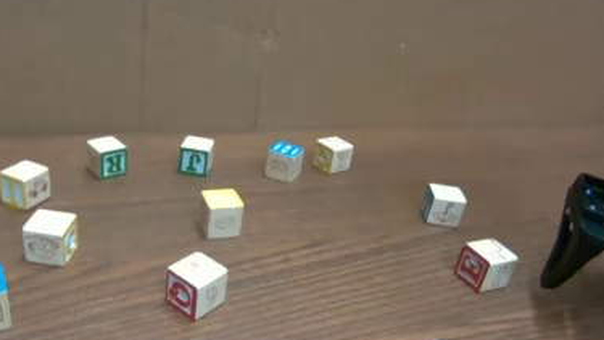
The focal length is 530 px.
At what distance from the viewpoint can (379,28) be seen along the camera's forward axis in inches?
27.77

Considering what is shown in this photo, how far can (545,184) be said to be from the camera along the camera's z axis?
0.674 m

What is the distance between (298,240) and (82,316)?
0.199 meters

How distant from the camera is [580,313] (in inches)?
17.29

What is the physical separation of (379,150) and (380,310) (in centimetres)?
32.2

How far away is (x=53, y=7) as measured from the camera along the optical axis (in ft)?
1.725

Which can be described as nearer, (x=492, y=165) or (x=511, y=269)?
(x=511, y=269)

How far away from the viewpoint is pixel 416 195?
584mm

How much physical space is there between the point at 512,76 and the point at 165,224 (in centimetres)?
61.8

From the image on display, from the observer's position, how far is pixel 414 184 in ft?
2.003

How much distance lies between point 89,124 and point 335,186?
29.1cm

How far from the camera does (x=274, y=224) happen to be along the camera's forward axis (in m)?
0.475

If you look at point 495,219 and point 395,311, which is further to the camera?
point 495,219

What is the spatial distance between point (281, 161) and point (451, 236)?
182 mm

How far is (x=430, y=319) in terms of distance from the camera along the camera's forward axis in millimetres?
393

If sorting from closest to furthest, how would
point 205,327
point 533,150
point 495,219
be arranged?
1. point 205,327
2. point 495,219
3. point 533,150

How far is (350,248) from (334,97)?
0.306m

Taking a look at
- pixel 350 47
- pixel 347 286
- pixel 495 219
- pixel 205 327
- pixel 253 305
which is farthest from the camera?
pixel 350 47

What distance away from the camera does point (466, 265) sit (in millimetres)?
446

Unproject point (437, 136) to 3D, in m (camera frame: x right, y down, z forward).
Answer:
(0.187, -0.045, 0.776)

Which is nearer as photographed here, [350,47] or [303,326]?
[303,326]

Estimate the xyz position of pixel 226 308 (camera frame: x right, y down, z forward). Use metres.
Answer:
(-0.054, 0.098, 0.361)

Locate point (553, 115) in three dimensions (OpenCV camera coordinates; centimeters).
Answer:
(40.5, -8.6, 92.4)
